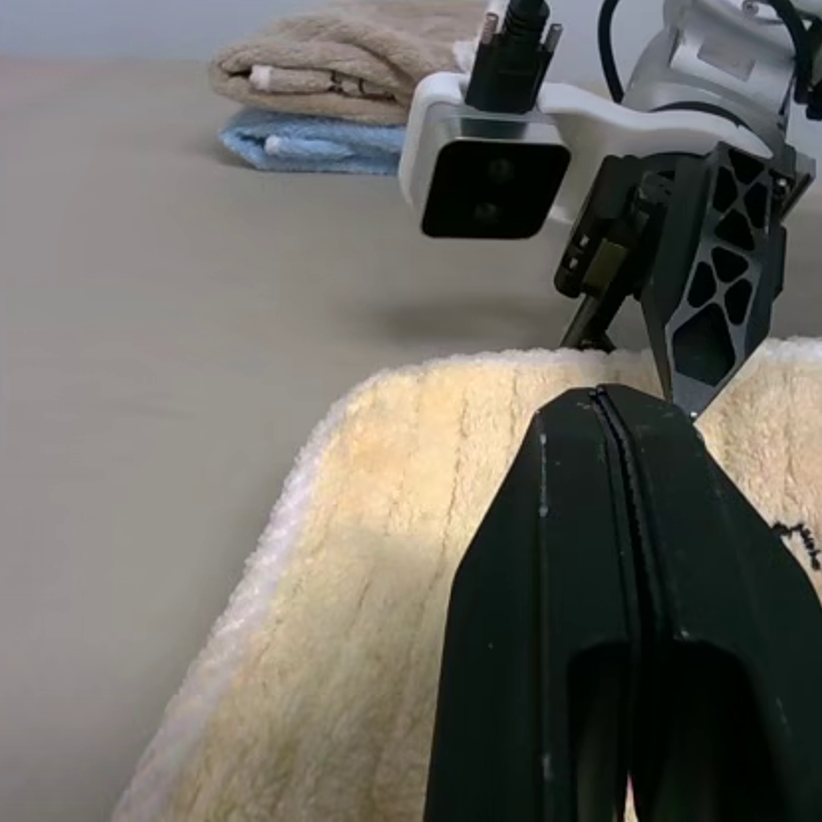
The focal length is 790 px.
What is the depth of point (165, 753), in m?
0.147
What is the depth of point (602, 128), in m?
0.235
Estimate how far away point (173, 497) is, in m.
0.230
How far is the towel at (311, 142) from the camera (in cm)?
47.7
